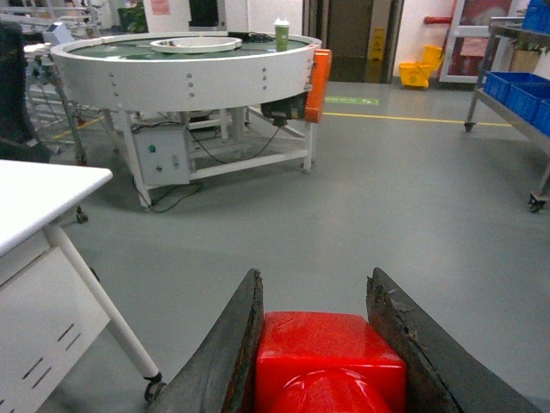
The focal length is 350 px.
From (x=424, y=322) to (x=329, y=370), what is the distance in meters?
0.02

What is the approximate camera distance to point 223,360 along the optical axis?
65 millimetres

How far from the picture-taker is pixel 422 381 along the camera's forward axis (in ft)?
0.23

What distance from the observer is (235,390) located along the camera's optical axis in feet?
0.21

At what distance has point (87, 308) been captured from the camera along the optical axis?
34.84 inches

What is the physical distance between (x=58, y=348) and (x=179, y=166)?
1.31 meters

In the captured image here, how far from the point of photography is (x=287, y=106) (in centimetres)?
217.3

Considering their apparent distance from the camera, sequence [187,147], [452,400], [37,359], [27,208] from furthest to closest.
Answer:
[187,147] → [37,359] → [27,208] → [452,400]

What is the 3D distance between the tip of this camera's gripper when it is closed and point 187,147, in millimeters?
2009

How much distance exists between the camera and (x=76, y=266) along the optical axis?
0.87m

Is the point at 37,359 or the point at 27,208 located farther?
the point at 37,359

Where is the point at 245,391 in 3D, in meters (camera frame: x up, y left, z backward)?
(-0.036, 0.007, -0.071)

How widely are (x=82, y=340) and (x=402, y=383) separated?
3.238 feet

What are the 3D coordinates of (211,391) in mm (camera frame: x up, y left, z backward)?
(-31, 12, -60)

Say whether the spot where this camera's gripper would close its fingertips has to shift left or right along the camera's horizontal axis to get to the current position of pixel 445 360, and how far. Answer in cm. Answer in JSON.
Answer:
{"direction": "right", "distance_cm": 2.3}

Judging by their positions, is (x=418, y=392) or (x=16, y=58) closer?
(x=418, y=392)

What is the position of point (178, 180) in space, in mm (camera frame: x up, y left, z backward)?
(203, 591, -2018)

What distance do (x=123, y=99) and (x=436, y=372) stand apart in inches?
76.33

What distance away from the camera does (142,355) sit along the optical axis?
103.9cm

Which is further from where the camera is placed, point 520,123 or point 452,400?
point 520,123

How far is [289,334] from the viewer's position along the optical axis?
0.08 m

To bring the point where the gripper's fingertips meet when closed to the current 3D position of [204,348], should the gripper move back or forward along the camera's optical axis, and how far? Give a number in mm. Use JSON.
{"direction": "back", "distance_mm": 33}

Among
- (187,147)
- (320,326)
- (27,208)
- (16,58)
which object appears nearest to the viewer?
(320,326)

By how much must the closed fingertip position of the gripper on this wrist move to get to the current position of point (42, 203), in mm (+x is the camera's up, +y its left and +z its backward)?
(45, 464, -560)

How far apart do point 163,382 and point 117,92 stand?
1356 millimetres

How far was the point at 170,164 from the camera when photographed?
1961 millimetres

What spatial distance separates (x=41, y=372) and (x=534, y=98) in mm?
2864
